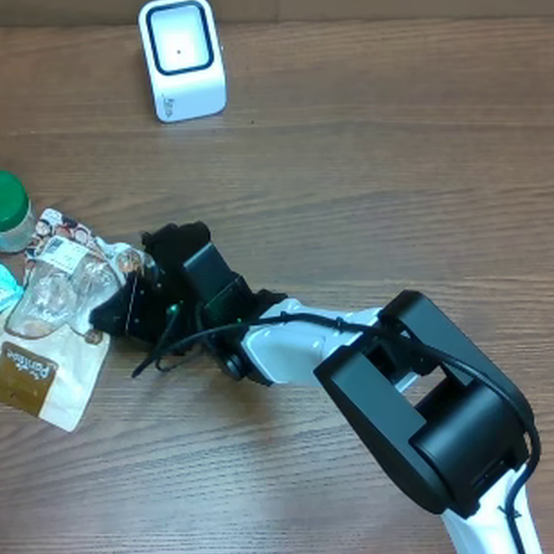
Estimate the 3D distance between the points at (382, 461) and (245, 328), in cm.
21.1
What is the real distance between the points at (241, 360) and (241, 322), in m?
0.035
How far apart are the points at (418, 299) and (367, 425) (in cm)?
9.2
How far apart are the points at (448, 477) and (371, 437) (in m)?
0.055
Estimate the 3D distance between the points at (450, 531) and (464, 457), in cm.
12.2
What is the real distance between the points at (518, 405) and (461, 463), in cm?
5.5
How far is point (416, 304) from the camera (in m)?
0.553
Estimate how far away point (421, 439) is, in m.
0.530
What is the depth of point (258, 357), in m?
0.717
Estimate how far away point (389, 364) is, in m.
0.574
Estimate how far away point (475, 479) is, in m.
0.535
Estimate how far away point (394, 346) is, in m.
0.575
